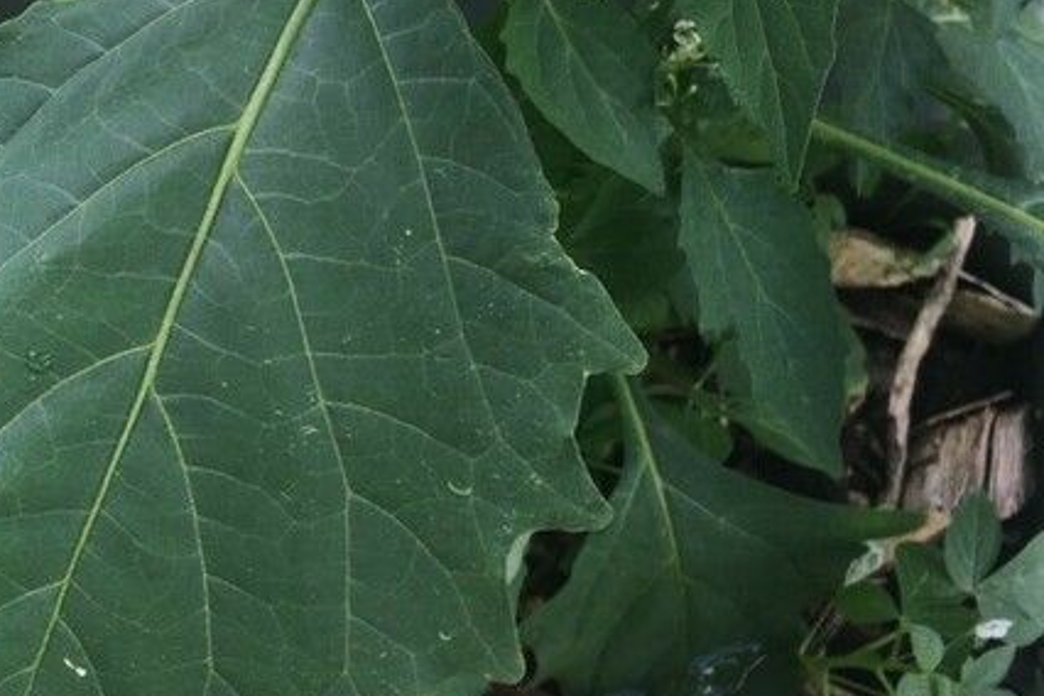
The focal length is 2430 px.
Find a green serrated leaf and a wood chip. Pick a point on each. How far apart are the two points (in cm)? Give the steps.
Green serrated leaf: at (150, 461), depth ≈ 33.8 cm
Wood chip: at (917, 356), depth ≈ 49.5 cm
Difference in the image plane ≈ 14.6 cm
Depth difference = 49.5 - 33.8 = 15.7 cm
Total distance = √(difference in the image plane² + depth difference²) = √(14.6² + 15.7²) = 21.4 cm
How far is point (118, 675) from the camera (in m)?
0.335
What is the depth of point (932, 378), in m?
0.506
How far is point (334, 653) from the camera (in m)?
0.338
